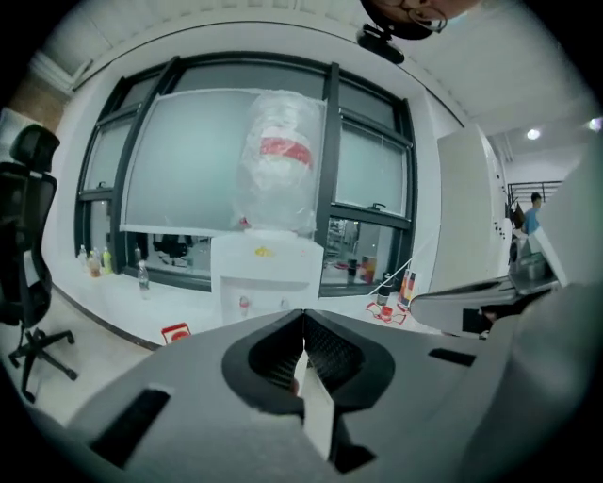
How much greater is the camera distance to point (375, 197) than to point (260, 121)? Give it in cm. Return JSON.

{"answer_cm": 73.2}

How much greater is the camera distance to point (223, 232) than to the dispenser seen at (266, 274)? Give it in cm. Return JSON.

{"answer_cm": 54.1}

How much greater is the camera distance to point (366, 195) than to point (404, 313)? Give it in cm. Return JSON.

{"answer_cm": 39.0}

